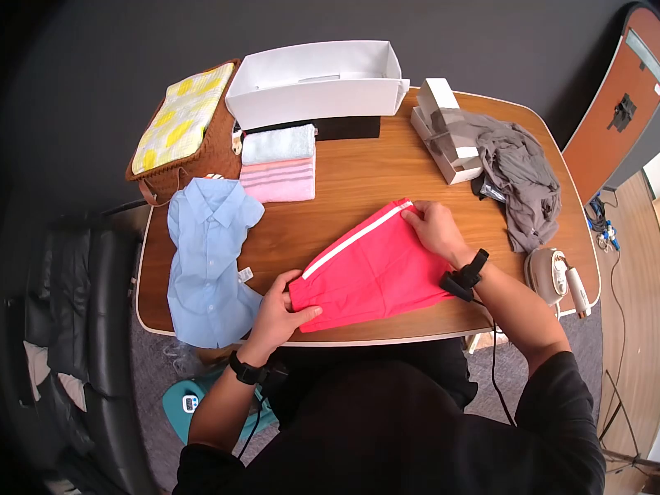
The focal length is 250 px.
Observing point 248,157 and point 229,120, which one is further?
point 248,157

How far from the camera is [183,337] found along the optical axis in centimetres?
47.2

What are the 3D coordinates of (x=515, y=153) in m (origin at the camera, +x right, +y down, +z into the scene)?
(0.442, -0.237, 0.460)

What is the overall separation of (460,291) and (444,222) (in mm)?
128

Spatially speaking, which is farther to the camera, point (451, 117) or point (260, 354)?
point (451, 117)

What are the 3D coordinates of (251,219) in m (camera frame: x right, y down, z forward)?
(-0.162, -0.058, 0.504)

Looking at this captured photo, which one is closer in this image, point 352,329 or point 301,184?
point 352,329

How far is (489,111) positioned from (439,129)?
0.264 meters

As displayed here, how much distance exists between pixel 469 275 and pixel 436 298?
10.2 cm

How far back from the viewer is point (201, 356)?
0.971 m

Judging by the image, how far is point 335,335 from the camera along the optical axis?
45.7cm

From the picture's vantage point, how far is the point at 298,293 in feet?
1.468

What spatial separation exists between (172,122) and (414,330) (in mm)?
715

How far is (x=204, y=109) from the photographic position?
0.452m

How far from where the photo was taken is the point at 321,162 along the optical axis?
592mm

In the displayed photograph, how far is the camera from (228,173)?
1.801 feet

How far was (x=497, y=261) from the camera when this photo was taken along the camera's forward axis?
1.502ft

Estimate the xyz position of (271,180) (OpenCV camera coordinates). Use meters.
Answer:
(-0.134, -0.152, 0.556)

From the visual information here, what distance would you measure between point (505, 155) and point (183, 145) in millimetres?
716

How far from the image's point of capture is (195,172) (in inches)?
18.60

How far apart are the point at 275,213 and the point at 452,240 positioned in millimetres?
377
